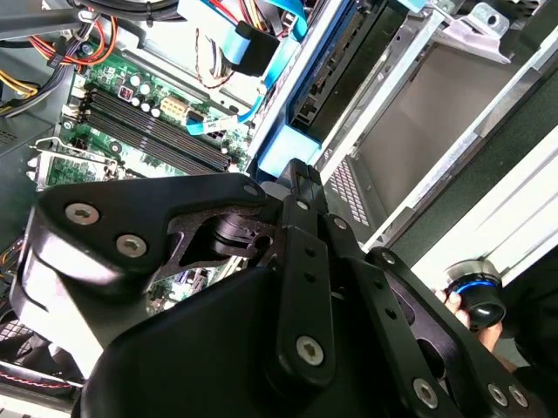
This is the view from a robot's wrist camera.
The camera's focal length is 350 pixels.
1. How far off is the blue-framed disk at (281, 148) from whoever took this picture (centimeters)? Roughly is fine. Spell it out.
Seventeen centimetres.
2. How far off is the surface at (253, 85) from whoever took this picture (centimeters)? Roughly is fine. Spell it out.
Thirty centimetres.
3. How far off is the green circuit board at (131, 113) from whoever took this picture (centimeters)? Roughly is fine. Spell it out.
Thirty centimetres.
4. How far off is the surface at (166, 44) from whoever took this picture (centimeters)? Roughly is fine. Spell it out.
Twenty-eight centimetres.
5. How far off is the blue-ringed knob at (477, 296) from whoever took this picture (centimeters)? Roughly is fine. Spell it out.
Thirty-eight centimetres.
